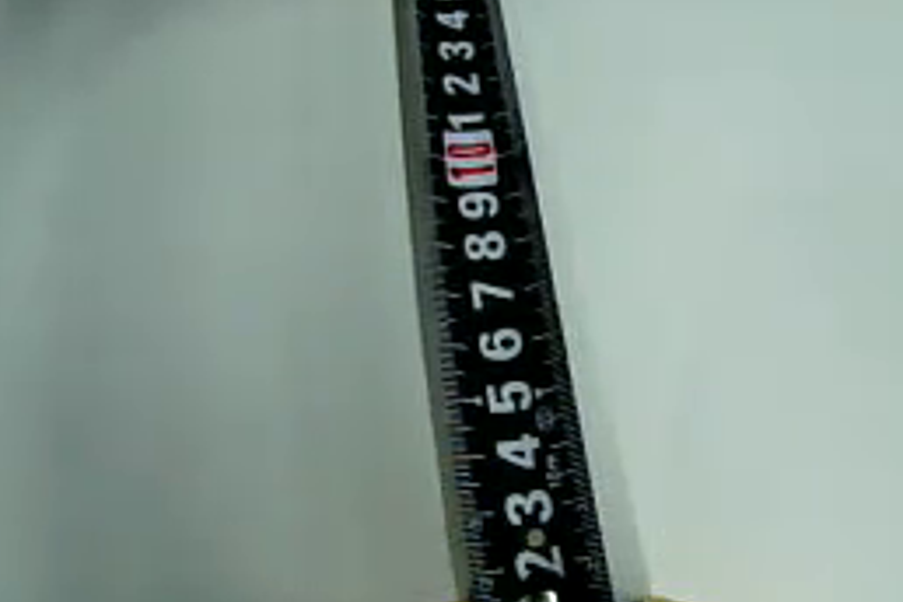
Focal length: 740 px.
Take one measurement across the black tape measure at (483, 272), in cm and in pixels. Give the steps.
Actual size ≈ 2.3 cm
Endpoints: (420, 282), (548, 262)
Size in pixels = √((548 − 420)² + (282 − 262)²) = 130 px
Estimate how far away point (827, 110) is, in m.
0.162
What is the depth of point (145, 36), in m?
0.180
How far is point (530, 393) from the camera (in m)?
0.119
